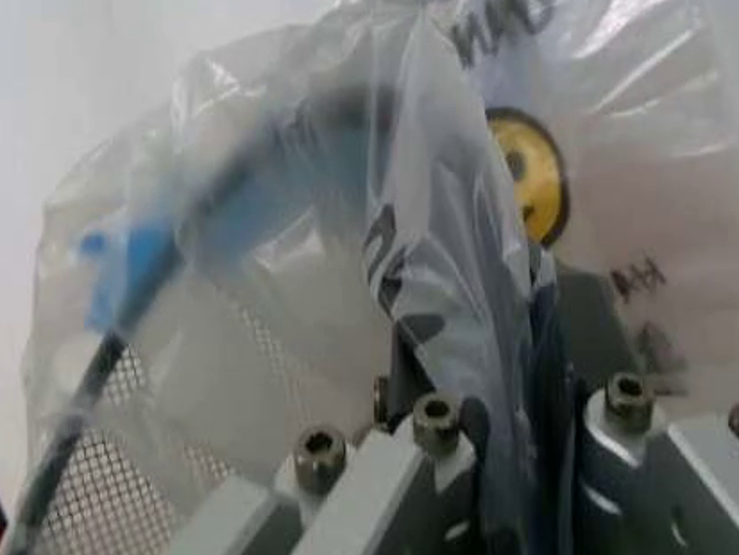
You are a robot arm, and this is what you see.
Prompt: Which one's nearer, the spot at pixel column 149, row 269 or the spot at pixel column 424, row 43?
A) the spot at pixel column 424, row 43 B) the spot at pixel column 149, row 269
Response: A) the spot at pixel column 424, row 43

Prompt: Which one's nearer, the spot at pixel column 99, row 530 or the spot at pixel column 675, row 101?
A) the spot at pixel column 675, row 101 B) the spot at pixel column 99, row 530
Response: B) the spot at pixel column 99, row 530

Prompt: Which one's nearer, the spot at pixel column 374, row 115 or the spot at pixel column 645, row 45?
A) the spot at pixel column 374, row 115 B) the spot at pixel column 645, row 45
Response: A) the spot at pixel column 374, row 115

